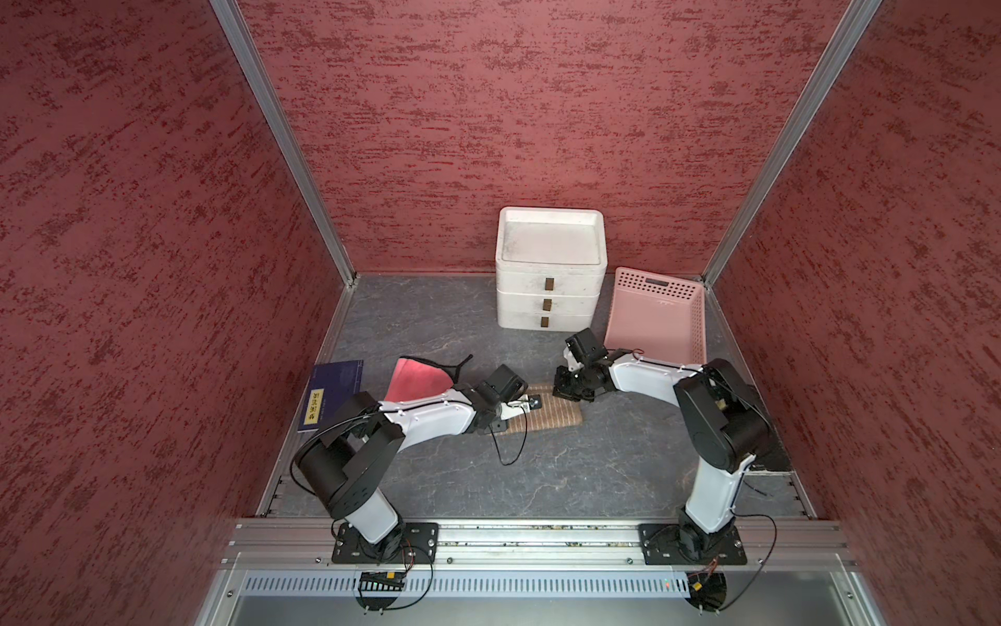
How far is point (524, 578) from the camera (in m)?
0.722
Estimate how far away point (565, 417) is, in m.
0.906
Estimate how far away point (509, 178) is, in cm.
99.5
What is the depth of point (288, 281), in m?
0.939
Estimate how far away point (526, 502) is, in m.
0.807
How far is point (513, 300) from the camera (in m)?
0.999
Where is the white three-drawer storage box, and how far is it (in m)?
(551, 264), 0.916 m
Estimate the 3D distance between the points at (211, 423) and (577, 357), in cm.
71.8
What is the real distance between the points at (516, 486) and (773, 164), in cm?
99.7
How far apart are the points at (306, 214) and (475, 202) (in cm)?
46.4
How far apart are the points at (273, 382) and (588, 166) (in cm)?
93.4
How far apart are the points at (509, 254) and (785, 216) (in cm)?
69.1
